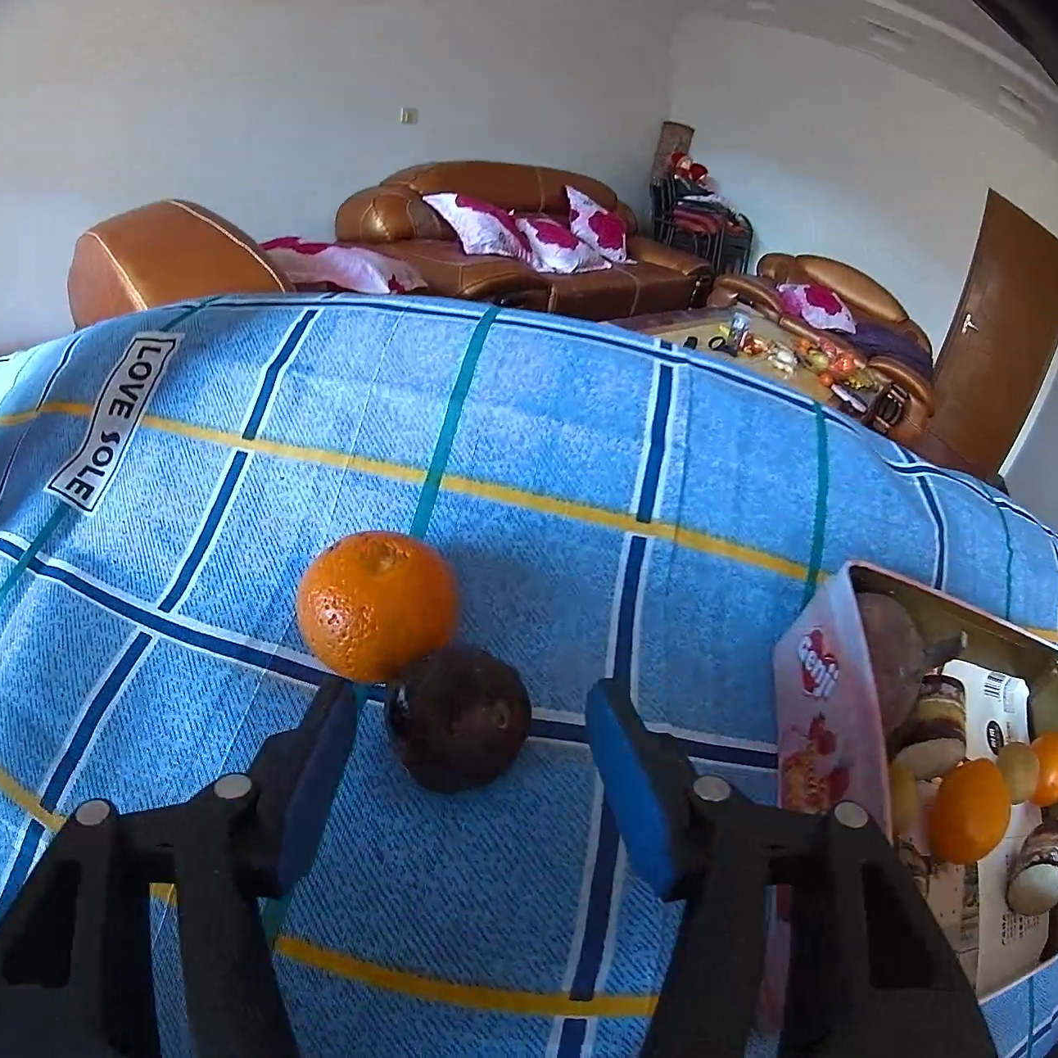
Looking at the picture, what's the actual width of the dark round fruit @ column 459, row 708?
Close to 3.6 cm.
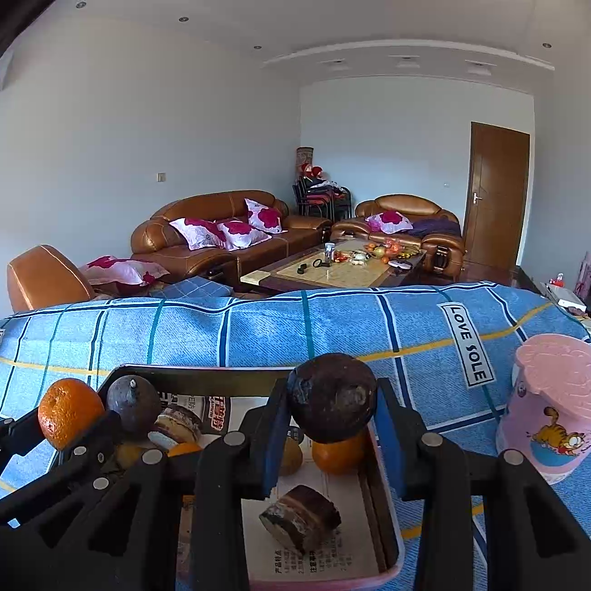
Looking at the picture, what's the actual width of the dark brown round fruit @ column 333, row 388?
Close to 3.6 cm.
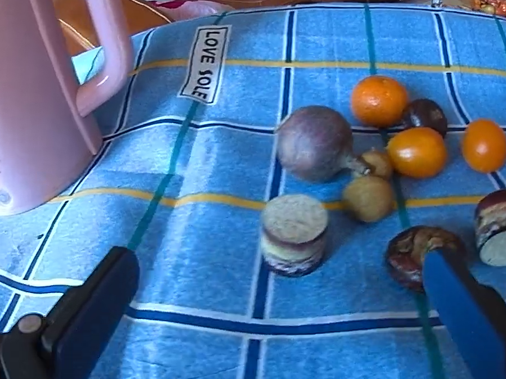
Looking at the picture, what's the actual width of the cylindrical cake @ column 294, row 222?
Close to 3.0 cm.
